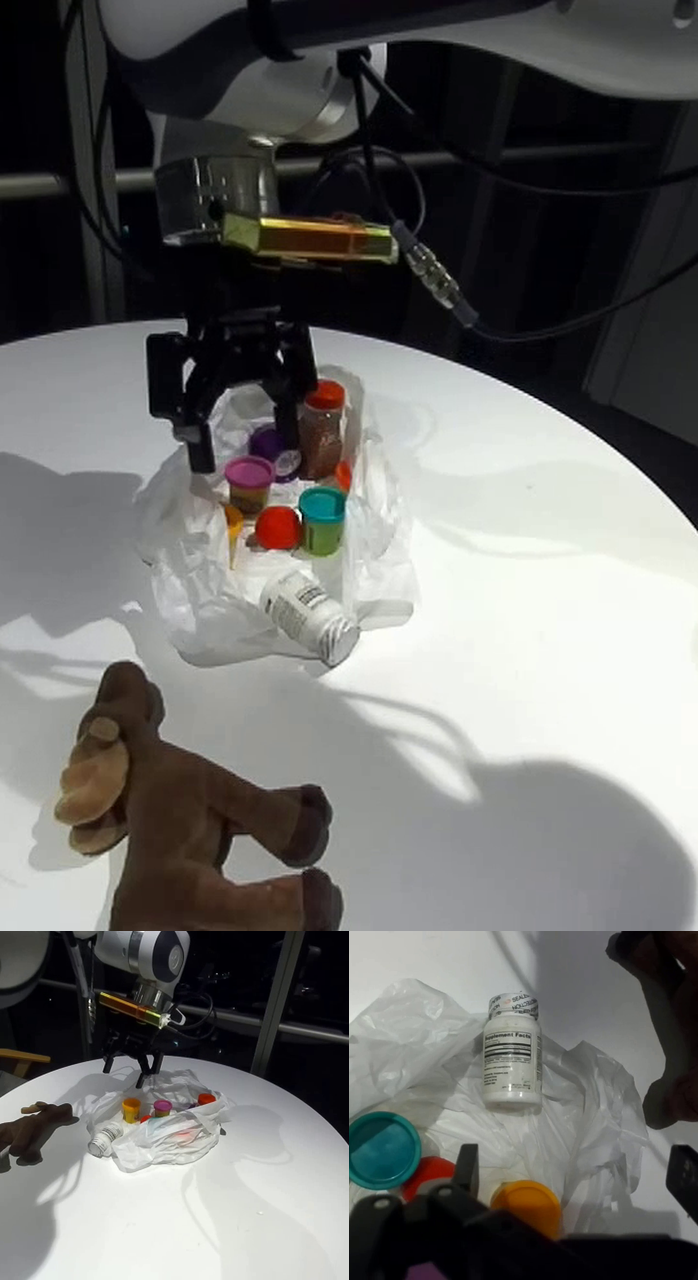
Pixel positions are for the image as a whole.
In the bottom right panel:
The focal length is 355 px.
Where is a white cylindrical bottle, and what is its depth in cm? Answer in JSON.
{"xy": [513, 1062], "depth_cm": 25.7}
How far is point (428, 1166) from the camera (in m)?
0.25
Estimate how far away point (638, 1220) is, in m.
0.31
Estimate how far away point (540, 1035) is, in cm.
26.5
